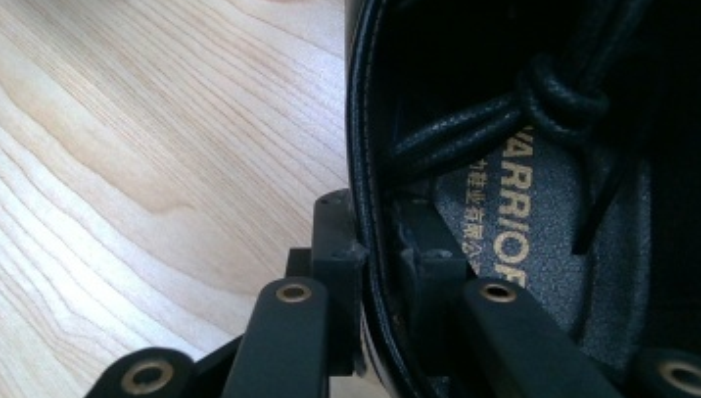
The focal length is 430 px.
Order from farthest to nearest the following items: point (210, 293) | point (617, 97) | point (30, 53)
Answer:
point (30, 53) > point (210, 293) > point (617, 97)

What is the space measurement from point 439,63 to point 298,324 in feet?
0.377

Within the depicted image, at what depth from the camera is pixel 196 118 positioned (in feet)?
0.566

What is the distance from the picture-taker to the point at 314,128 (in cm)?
16.6

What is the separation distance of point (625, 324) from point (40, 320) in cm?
21.7

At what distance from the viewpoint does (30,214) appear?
0.178m

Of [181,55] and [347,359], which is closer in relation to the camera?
[347,359]

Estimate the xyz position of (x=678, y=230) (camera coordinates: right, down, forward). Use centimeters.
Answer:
(9.3, 0.9, 12.3)

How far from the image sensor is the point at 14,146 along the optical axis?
18.2cm

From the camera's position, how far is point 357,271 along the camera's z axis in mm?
78

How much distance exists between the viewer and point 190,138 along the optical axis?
6.77 inches

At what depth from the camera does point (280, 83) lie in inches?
6.67

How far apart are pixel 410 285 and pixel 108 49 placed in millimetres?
174

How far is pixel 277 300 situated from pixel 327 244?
0.055 feet

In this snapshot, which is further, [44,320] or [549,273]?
[44,320]

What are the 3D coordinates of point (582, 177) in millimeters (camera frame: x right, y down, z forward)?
(75, -7, 140)

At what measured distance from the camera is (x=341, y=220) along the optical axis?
0.305ft

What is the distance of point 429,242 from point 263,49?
12.3 cm

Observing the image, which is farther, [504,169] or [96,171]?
[96,171]

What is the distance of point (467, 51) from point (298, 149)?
0.070 metres

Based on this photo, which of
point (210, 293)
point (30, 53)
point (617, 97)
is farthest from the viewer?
point (30, 53)

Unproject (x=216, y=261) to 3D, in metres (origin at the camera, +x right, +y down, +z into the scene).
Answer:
(-0.053, 0.025, 0.166)

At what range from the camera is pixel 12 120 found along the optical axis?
0.601 feet
